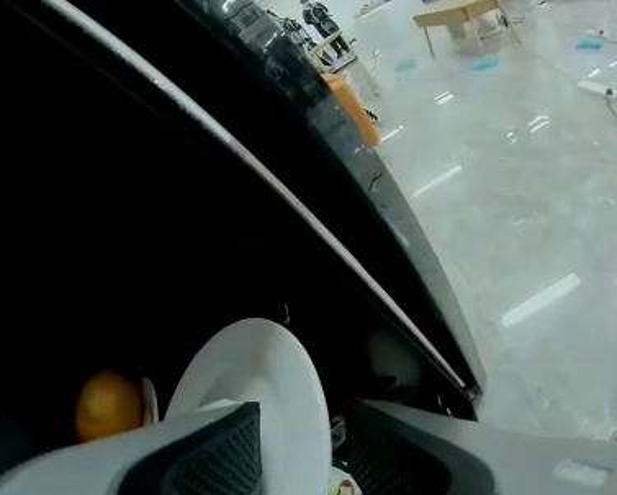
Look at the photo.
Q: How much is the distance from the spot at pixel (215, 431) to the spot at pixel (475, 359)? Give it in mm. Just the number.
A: 479
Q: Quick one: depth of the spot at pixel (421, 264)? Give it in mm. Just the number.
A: 190
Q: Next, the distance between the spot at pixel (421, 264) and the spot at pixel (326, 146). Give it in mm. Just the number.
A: 123
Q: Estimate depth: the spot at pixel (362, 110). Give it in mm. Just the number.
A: 1216
